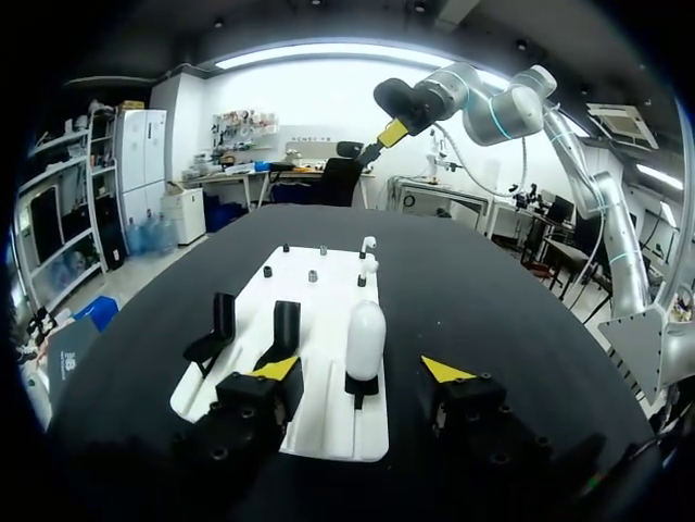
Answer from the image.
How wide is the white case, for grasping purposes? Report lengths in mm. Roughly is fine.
23 millimetres

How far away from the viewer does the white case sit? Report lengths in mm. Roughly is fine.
129 millimetres

